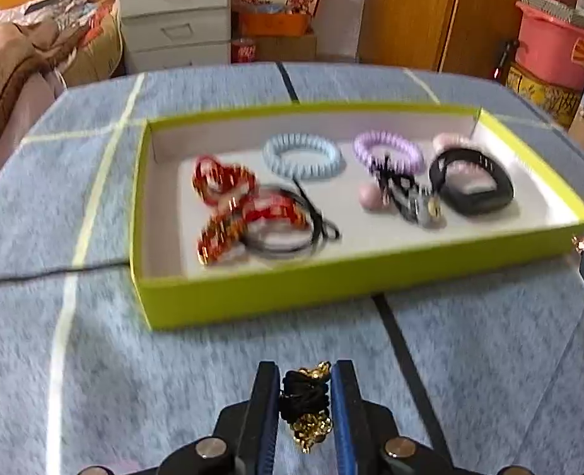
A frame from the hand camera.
**Question:** How far back from the lens is the spot at [25, 426]? Use a full sentence.
**Answer:** The spot at [25, 426] has a depth from the camera of 12.2 cm.

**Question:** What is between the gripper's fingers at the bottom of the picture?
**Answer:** It is a small black and gold item that looks like a hair tie or a piece of jewellery.

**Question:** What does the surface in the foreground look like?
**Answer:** It is a blue-grey surface with dark and pale lines running across it.

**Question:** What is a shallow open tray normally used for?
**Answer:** It is normally used for holding small items and keeping them together.

**Question:** The pink tub at [562, 47] is how far from the camera? Use a full sentence.
**Answer:** The distance from the camera to the pink tub at [562, 47] comes out to 79.0 cm.

